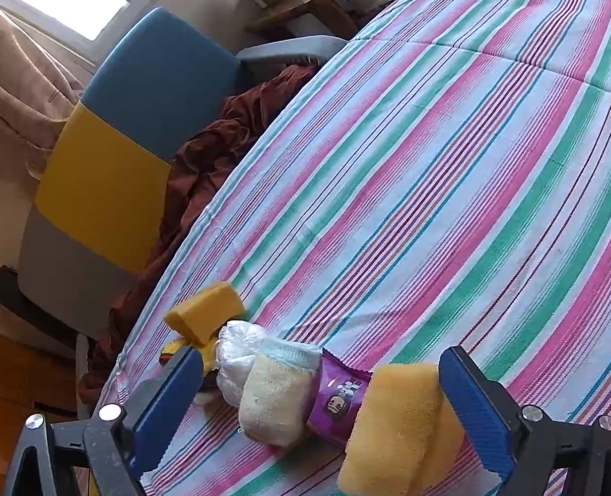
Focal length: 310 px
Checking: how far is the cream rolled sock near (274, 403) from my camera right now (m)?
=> ~0.165 m
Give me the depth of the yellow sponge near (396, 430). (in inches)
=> ~4.1 in
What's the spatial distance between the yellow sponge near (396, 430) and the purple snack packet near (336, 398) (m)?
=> ~0.050 m
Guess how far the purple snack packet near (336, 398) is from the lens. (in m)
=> ~0.148 m
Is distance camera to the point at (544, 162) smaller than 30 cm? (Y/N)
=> Y
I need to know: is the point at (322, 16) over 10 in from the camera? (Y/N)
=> Y
